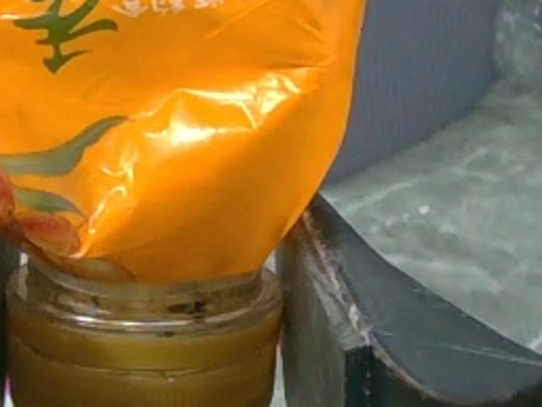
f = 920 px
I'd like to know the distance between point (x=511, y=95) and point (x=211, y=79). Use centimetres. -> 51.0 cm
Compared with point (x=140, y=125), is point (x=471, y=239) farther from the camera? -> Yes
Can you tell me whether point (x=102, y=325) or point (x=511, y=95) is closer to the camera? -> Point (x=102, y=325)
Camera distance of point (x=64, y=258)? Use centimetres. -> 11.1 cm
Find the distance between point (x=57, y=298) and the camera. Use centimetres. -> 11.7 cm
